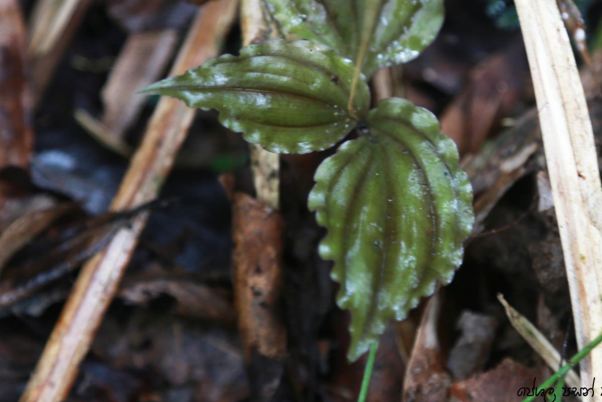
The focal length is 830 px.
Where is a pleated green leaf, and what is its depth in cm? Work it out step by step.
Location: (391, 217)
Edge pixels: (362, 353), (410, 104)
Span in the image = sqrt((410 - 362)^2 + (353 - 104)^2) = 254 px
Actual span: about 5.4 cm
Depth = focal length * actual span / span in the image = 830 * 5.4 / 254 = 17.6 cm
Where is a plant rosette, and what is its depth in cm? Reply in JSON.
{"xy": [325, 71], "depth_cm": 18.6}
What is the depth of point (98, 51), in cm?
28.8
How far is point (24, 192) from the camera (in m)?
0.24
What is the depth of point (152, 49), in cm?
27.3
